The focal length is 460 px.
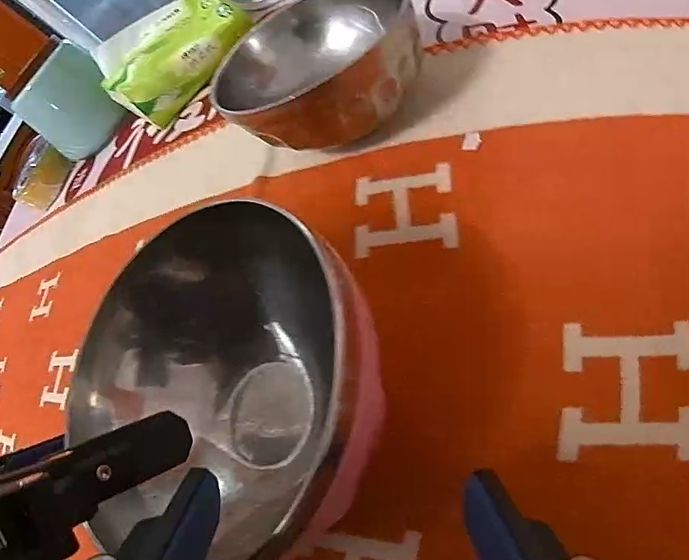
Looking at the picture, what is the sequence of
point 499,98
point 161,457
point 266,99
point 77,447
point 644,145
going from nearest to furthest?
point 77,447
point 161,457
point 644,145
point 499,98
point 266,99

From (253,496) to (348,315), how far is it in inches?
3.38

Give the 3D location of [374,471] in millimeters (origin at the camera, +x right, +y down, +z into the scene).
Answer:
(10, 65, 147)

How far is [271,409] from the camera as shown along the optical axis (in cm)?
16.6

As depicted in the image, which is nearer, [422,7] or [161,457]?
[161,457]

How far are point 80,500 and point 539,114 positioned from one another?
8.77 inches

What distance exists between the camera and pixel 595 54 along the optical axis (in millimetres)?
185

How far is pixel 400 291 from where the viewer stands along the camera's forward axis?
0.579 ft

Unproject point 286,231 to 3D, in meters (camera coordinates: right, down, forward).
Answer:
(-0.018, -0.015, 0.140)

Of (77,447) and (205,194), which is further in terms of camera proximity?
(205,194)

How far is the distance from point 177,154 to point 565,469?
12.86 inches

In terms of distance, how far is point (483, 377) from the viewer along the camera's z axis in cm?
14.5

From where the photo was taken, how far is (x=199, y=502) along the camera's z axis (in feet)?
0.309

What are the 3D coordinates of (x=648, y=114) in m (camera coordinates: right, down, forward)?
(0.129, -0.078, 0.157)

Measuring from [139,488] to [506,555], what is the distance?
0.414ft

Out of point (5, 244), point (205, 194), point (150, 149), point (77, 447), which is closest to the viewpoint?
point (77, 447)

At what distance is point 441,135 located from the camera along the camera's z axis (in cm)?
20.4

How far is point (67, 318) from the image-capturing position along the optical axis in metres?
0.312

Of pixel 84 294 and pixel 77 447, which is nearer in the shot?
pixel 77 447

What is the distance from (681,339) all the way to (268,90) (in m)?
0.220

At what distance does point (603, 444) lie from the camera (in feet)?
0.380

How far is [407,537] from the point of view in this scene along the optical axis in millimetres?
130

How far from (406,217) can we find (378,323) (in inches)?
1.91
